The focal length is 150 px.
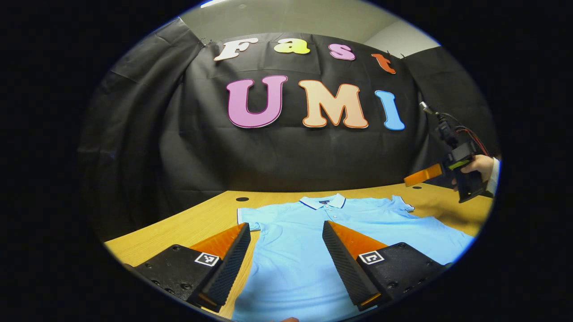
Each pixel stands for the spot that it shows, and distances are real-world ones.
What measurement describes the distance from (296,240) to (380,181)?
2.020 ft

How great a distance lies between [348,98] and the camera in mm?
590

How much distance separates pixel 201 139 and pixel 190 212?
430 millimetres

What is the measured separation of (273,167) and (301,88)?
447mm

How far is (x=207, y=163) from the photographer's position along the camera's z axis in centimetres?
63.0

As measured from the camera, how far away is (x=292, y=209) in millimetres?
399

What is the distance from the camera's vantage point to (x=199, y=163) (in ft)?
2.05

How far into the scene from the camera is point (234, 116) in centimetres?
60.6

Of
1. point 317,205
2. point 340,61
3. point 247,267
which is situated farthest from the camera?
point 340,61

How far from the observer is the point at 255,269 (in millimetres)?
151

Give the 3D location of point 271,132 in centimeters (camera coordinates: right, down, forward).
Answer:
(-6.2, -16.0, 61.9)

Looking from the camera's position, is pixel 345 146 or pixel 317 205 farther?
pixel 345 146

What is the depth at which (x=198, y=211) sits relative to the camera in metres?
0.35

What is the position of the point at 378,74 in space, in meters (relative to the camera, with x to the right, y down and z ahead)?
(0.589, -0.650, 0.586)

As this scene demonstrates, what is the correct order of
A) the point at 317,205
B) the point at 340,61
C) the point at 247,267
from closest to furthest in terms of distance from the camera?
the point at 247,267
the point at 317,205
the point at 340,61

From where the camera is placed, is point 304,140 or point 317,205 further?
point 304,140

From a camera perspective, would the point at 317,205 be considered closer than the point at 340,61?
Yes

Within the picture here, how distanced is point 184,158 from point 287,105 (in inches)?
23.55

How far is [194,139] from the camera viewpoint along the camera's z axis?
0.61 m

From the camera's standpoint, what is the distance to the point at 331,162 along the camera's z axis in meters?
0.62

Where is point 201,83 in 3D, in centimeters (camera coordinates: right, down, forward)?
(-48.2, -52.4, 58.8)

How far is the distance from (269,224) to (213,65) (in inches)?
38.18

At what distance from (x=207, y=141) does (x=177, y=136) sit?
20.5 centimetres
